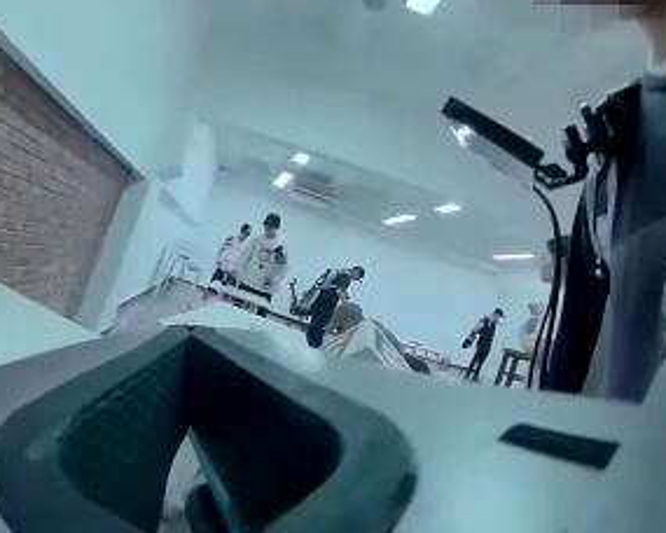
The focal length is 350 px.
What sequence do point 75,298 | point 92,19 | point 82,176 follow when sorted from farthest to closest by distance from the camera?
point 75,298 → point 82,176 → point 92,19

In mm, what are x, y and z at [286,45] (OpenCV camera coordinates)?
(-284, -1877, 2703)

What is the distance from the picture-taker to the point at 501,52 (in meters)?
2.79

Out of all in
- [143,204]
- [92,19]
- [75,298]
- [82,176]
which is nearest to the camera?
[92,19]

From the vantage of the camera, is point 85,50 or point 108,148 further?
point 108,148

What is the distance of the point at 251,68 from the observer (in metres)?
2.64

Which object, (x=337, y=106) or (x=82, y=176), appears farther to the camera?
(x=337, y=106)

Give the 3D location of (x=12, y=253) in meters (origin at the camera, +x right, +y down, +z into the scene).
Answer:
(-1.373, 0.034, 1.159)

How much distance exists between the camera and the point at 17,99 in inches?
31.14

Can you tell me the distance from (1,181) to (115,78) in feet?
2.45

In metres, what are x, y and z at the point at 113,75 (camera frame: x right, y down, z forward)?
(-0.951, -0.849, 1.221)

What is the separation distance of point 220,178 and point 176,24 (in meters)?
3.70

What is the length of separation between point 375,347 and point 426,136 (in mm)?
3241

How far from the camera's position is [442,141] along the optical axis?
3.21 meters

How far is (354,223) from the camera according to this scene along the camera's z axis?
221.69 inches

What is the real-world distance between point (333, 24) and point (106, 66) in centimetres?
206.5

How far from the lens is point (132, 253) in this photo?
2.62 metres

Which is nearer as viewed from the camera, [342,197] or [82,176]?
[82,176]

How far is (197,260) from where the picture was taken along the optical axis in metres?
5.43

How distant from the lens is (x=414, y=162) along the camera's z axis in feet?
10.30

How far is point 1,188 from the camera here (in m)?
0.91

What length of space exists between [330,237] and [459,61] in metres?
3.13

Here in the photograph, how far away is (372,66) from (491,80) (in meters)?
1.22
